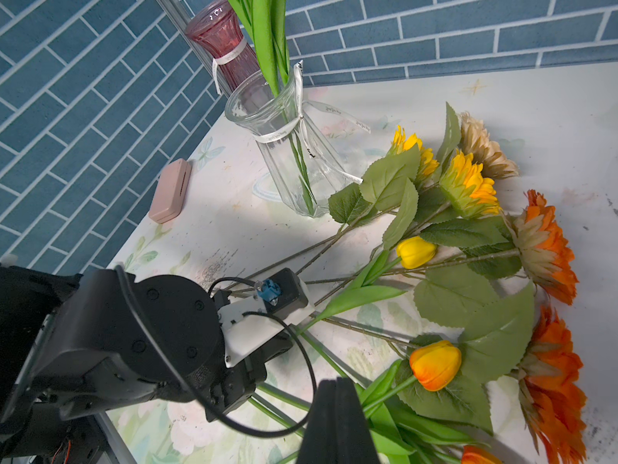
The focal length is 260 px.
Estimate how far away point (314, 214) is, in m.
0.410
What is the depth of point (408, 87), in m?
0.492
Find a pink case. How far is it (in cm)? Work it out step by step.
Location: (170, 194)
Edges: (161, 223), (181, 159)
Span in the image = √((181 - 161)² + (223 - 159)²) = 67 px
True span ≈ 15.6 cm
Depth = focal length × true span / span in the image = 260 × 15.6 / 67 = 60.5 cm
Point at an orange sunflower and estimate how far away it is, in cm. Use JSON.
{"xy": [540, 242], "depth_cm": 22.6}
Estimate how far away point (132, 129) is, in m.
0.629
